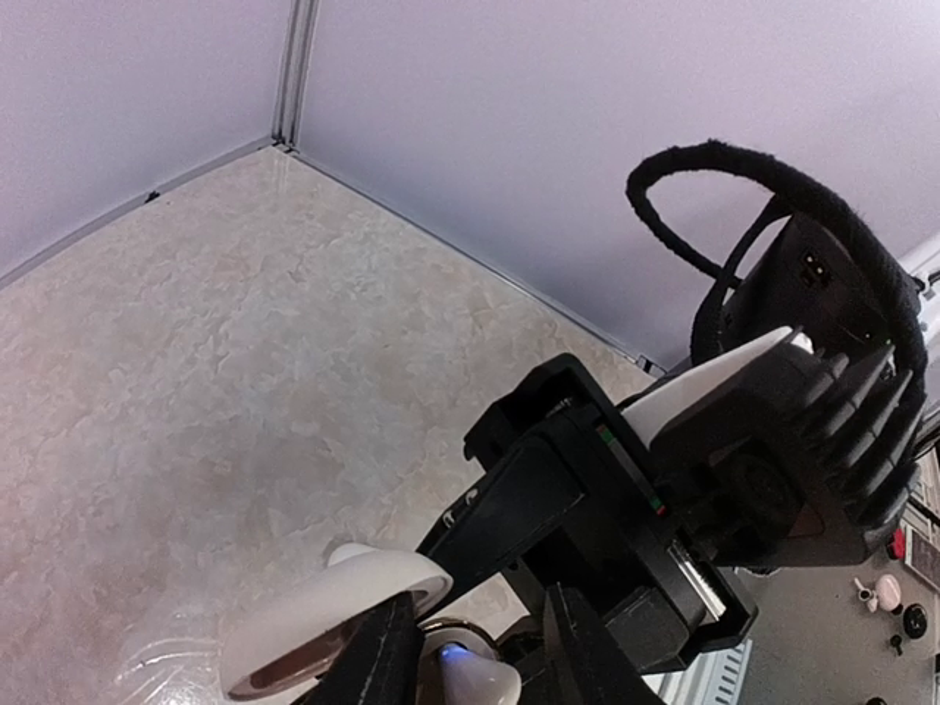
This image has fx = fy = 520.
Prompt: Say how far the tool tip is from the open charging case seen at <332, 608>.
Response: Roughly 0.029 metres.

